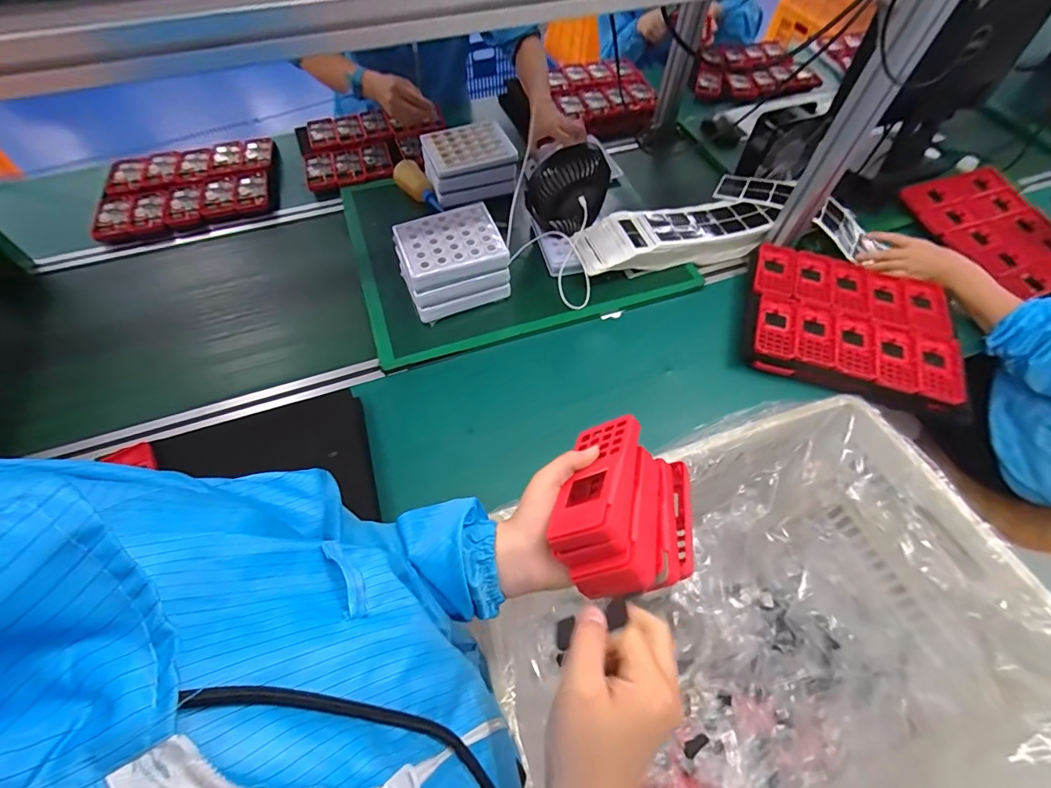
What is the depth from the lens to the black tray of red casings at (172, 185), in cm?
94.4
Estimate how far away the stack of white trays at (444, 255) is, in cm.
77.5
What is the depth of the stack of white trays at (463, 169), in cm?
92.7
